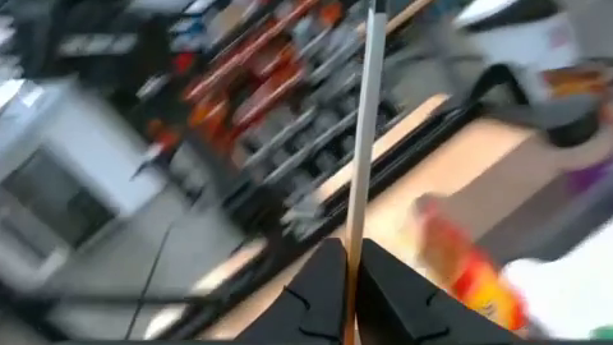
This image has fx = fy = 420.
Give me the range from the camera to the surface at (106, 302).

Roughly 618 mm.

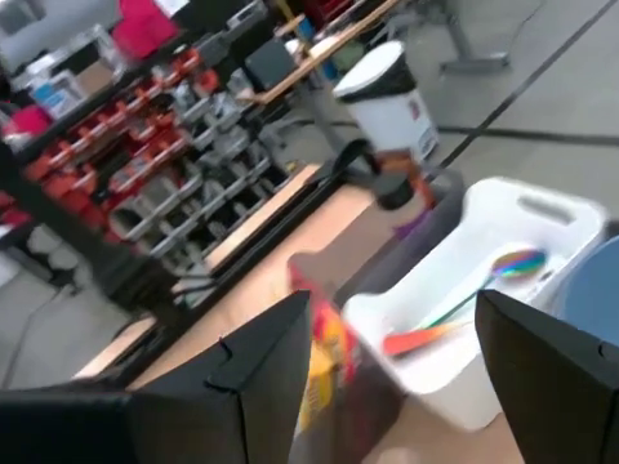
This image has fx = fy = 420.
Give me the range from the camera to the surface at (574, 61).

Roughly 2212 mm.

